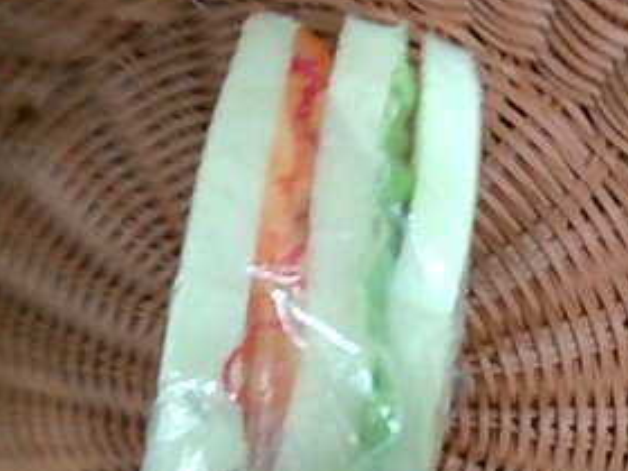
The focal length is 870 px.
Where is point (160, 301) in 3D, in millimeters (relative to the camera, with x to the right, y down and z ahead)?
(-42, 18, 246)

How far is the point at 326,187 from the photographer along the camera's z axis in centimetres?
13.3

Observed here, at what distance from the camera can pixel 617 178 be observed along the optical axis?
0.700ft

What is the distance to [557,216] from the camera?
0.712 feet

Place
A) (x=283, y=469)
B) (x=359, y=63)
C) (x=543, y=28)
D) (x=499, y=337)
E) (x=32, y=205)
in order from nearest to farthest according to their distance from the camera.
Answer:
1. (x=283, y=469)
2. (x=359, y=63)
3. (x=543, y=28)
4. (x=499, y=337)
5. (x=32, y=205)

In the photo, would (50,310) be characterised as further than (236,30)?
Yes

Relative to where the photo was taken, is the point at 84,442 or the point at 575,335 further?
the point at 84,442

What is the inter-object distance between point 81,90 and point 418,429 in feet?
0.503

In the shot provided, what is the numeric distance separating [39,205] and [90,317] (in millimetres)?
34

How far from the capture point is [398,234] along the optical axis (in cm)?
13.3

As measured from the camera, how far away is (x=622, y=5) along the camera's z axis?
0.585ft

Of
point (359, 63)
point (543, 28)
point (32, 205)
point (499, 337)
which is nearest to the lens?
point (359, 63)

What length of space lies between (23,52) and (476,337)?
137mm

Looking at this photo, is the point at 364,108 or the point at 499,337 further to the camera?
the point at 499,337

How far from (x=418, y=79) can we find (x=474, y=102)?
10mm

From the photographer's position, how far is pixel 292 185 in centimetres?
13.4

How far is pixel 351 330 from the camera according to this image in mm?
127

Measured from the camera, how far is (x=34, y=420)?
0.258m

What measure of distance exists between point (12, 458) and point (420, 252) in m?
0.177

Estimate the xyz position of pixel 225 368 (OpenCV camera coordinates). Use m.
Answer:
(-0.012, 0.019, 0.126)

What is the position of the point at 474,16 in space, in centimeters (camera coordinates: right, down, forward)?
(4.0, -5.4, 21.2)

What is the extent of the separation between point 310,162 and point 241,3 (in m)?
0.105

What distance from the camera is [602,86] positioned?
0.664 ft
